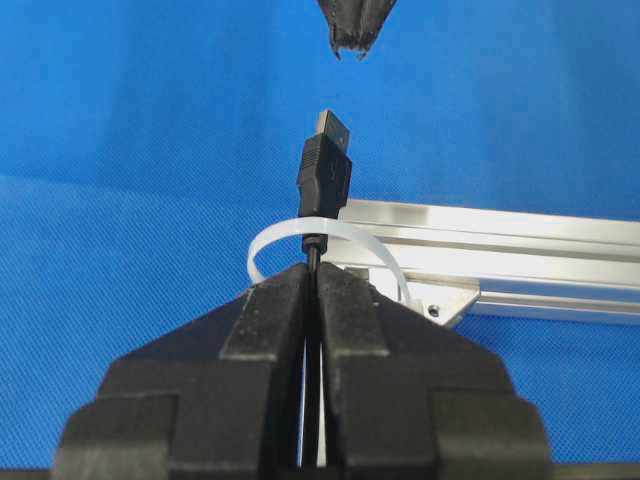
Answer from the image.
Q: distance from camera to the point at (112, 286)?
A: approx. 23.6cm
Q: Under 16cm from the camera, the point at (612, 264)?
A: no
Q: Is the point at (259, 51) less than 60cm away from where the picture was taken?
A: yes
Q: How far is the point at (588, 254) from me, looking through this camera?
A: approx. 22.4cm
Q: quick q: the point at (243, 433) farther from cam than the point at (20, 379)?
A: no
